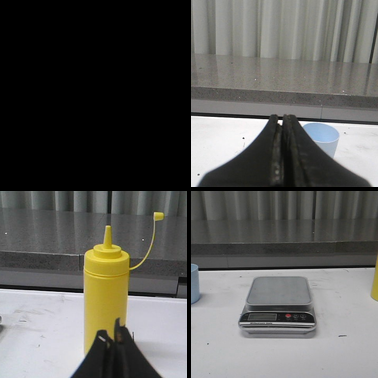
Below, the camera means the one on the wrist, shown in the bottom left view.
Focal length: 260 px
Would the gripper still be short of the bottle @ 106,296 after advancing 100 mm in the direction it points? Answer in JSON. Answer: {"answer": true}
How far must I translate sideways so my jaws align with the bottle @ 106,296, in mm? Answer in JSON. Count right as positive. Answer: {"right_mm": -7}
